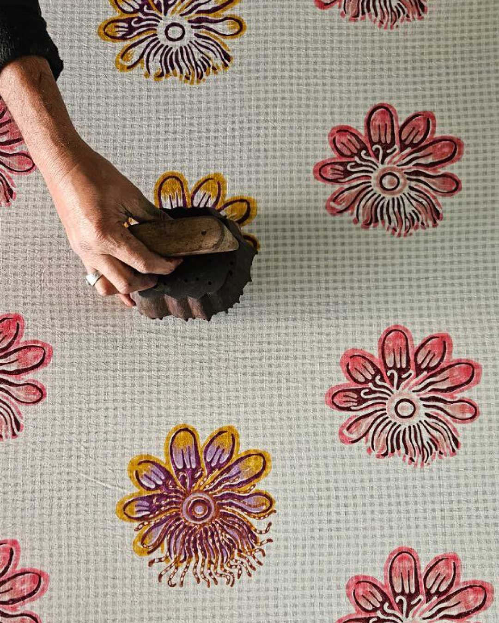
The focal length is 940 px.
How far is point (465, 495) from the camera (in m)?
1.074
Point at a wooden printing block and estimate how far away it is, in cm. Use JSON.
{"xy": [201, 278], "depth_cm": 100.2}
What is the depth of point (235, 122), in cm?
113.3
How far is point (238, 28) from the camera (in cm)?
115.1
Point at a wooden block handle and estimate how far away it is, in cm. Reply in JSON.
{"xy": [185, 236], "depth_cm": 95.9}
